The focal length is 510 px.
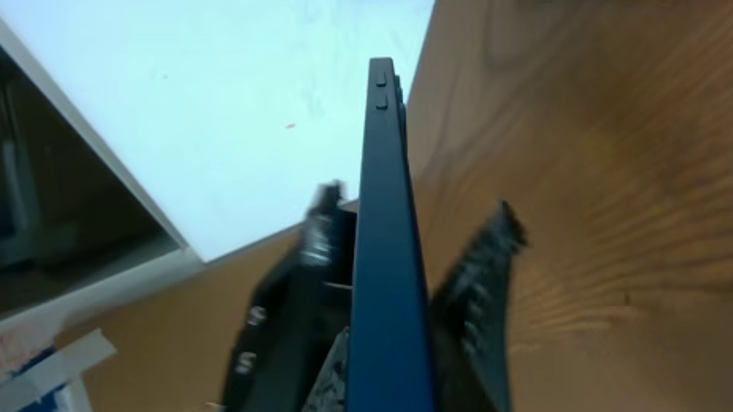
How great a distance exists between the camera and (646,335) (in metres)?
0.417

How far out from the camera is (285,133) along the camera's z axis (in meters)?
0.634

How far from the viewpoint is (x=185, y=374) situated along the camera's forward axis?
85.3 cm

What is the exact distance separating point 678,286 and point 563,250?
0.129 m

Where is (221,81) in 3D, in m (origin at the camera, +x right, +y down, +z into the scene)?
(-0.139, -0.121, 0.493)

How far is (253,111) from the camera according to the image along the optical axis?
22.14 inches

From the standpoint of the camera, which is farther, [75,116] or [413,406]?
[75,116]

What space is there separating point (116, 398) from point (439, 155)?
645 millimetres

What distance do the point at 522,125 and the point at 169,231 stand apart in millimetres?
532

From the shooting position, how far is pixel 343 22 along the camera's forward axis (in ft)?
1.614

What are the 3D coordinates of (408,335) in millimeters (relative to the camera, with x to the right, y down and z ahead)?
(6, 20, 79)

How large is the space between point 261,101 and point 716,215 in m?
0.426

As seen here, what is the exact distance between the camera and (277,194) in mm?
787

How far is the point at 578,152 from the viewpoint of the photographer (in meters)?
0.404

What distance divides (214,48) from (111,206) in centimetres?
59.4

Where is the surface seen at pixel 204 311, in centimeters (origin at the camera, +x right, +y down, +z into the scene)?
(-27.5, 17.9, 88.5)

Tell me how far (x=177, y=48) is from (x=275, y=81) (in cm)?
12.0

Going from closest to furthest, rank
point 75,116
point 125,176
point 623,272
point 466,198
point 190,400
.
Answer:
point 623,272 → point 75,116 → point 125,176 → point 466,198 → point 190,400

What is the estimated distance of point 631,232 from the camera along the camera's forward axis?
15.17 inches

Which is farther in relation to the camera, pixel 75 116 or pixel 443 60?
pixel 443 60

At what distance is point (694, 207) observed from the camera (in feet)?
1.047

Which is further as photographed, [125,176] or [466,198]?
[466,198]

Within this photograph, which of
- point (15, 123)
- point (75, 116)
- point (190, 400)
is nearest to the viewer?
point (75, 116)
